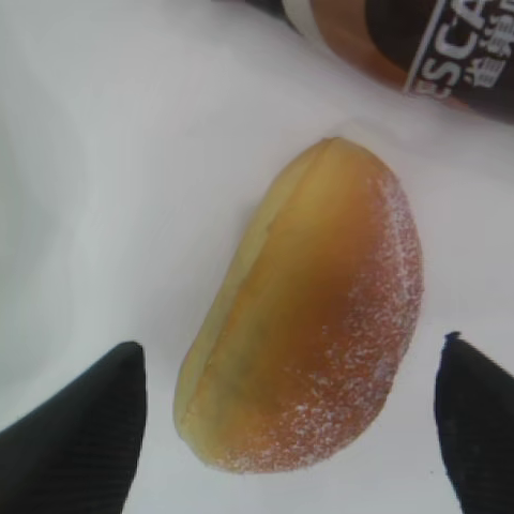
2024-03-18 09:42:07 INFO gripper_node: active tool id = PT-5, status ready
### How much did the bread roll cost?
Can't tell from the photo

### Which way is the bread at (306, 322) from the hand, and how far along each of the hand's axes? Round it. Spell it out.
right by zero centimetres / up by zero centimetres / forward by two centimetres

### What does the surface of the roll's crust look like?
It is smooth and golden brown, with a pale, powdery speckling along one side.

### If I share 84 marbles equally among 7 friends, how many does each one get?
Each friend gets 12 marbles.

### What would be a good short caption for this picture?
Bread roll beside a brown bottle

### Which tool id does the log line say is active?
PT-5

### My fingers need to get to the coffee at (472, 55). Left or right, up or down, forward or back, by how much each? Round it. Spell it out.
right by four centimetres / up by seven centimetres / forward by four centimetres

